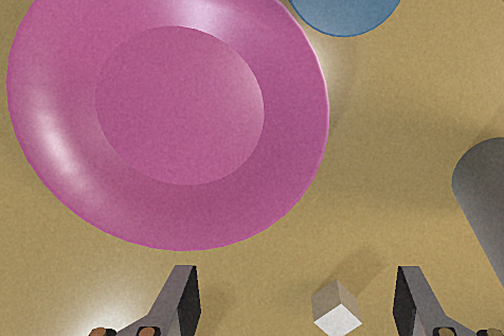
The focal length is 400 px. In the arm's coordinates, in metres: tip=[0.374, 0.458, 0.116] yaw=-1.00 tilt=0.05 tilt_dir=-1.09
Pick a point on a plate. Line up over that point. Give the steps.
Plate: at (167, 100)
Spot straight below the gripper: (289, 175)
Error right in the image: about -0.076 m
Error up in the image: about 0.046 m
Image right, in the arm's axes = (cos(yaw), sin(yaw)) = (cos(-1.00), sin(-1.00)) = (0.540, -0.841)
Image up, in the arm's axes = (-sin(yaw), cos(yaw)) = (0.841, 0.540)
Move = error right * image right + error up * image up = -0.076 * (0.540, -0.841) + 0.046 * (0.841, 0.540) = (-0.002, 0.089) m
New position = tip + move = (0.374, 0.458) + (-0.002, 0.089) = (0.372, 0.547) m
Distance to move = sqrt((-0.002)^2 + 0.089^2) = 0.089 m
Lined up before moving (within 0.02 m)? 0.089 >= 0.02, so no
